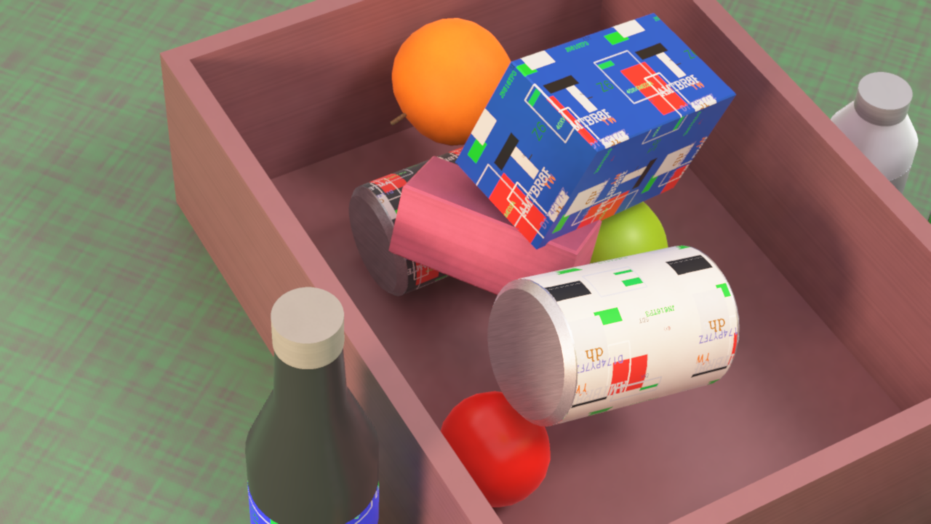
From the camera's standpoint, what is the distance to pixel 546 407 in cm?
92.3

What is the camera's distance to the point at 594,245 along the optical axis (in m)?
1.007

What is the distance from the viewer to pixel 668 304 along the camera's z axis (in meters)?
0.935

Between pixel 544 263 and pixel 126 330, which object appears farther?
pixel 126 330

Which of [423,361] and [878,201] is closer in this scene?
[878,201]

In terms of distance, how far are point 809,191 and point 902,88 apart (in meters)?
0.078

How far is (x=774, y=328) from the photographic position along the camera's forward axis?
1079mm

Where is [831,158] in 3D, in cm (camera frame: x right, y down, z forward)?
(19.7, -5.6, 101.5)

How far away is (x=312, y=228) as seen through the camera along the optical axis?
1.115m

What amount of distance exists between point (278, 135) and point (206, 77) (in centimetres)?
7.7

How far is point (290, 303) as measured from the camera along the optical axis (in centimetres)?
78.2

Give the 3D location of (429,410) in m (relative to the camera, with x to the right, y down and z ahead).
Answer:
(-0.020, 0.081, 1.032)

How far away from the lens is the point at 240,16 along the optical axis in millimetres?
1239

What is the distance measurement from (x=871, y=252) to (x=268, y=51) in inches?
13.82

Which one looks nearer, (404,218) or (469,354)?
(404,218)

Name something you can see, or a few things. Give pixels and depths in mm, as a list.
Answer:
- bottle (311, 424): 809 mm
- can (612, 334): 914 mm

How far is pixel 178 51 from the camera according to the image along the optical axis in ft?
3.413

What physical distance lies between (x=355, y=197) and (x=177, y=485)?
190 millimetres
